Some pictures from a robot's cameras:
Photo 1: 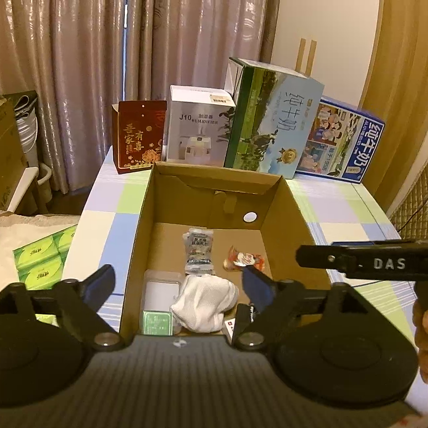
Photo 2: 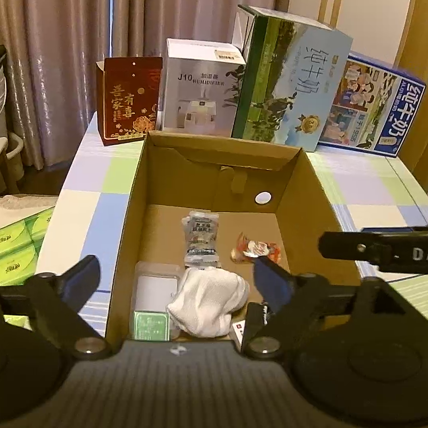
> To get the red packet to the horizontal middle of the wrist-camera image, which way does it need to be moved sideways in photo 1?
Right.
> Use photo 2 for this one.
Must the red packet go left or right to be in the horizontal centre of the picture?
Right.
